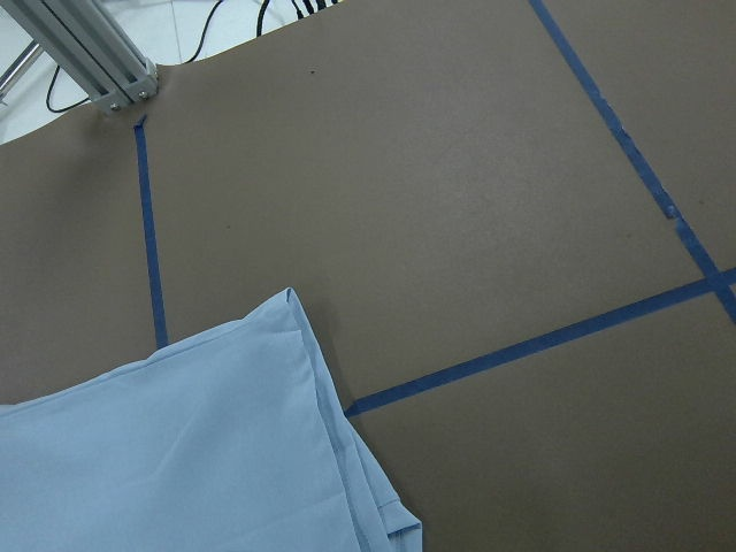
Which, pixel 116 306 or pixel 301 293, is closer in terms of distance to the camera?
pixel 301 293

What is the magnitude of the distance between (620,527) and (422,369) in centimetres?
15.0

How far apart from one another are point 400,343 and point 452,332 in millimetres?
38

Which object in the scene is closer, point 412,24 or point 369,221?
point 369,221

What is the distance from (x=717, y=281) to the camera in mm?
351

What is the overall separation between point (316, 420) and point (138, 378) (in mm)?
154

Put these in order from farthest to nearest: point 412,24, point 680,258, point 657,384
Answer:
point 412,24 → point 680,258 → point 657,384

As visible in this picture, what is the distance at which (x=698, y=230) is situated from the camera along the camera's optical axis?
1.206ft

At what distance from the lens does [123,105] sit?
545 millimetres

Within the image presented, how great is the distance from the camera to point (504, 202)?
411 mm

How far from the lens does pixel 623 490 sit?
1.037ft

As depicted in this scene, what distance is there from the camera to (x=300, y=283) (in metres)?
0.425

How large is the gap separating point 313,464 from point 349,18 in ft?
1.390

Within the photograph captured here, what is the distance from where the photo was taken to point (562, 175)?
1.341ft

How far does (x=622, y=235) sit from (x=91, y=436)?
425 mm

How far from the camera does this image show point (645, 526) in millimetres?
306

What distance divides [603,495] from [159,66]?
566mm

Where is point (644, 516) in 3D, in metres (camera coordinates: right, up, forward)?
(0.160, -0.141, 0.308)

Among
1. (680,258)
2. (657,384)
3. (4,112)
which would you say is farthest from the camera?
(4,112)

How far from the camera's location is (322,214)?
0.447m

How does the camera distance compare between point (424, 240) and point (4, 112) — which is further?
point (4, 112)

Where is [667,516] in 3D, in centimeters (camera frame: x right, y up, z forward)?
(17.2, -14.0, 30.5)

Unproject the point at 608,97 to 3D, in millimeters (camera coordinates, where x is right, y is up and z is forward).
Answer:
(193, 143, 428)
